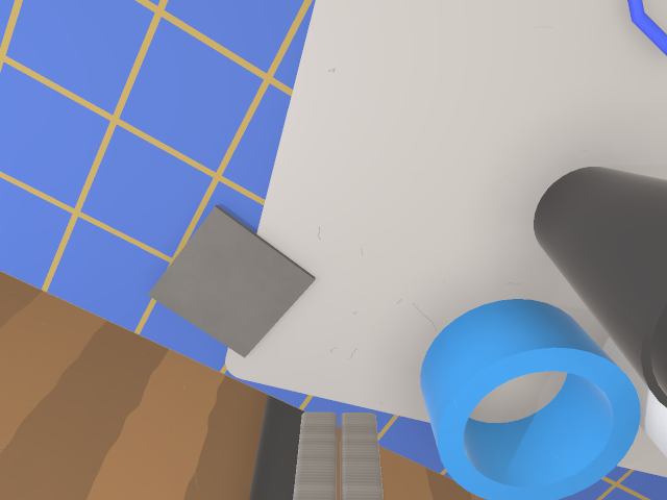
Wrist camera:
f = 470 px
How far is the spot at (63, 332) from the tile @ (230, 282)?
The segment joining the spot at (63, 332) and the tile @ (230, 282) has a length of 21.3 in.
Of the cup @ (614, 258) and the tile @ (230, 282), which one is farther from the camera?
Between the tile @ (230, 282) and the cup @ (614, 258), the more distant from the lens is the tile.
Compute the depth of the spot at (101, 44) in camera coordinates.
Measured from the camera, the spot at (101, 44) is 8.4 in away.
What is the depth value of the spot at (63, 332)?
By my estimate, the spot at (63, 332) is 26.4 in from the camera.
Does the gap between the lens and the spot at (203, 14) exceed 20 in? Yes or no?
no
What's the range from the camera to the spot at (417, 347)?
The spot at (417, 347) is at a depth of 10.9 in.
how far away is the spot at (136, 166) from the camera in this shot
The estimated depth of the spot at (136, 166) from the camera is 9.2 in.
What's the depth of the spot at (633, 100) in this frame?
The spot at (633, 100) is at a depth of 8.9 in.
